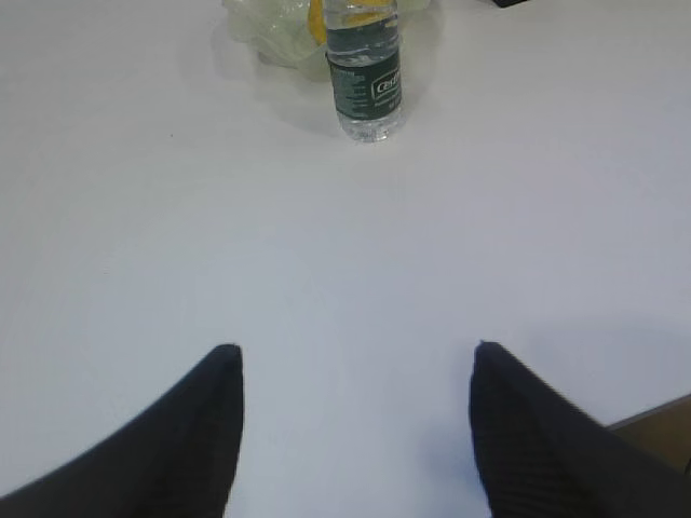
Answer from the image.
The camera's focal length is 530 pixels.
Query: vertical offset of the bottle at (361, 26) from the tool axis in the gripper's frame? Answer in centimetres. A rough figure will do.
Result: It's 8 cm up in the gripper's frame.
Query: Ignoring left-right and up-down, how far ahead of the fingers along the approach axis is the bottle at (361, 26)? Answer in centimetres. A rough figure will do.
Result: The bottle at (361, 26) is 33 cm ahead.
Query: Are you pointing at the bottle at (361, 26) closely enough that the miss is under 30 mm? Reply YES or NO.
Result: NO.
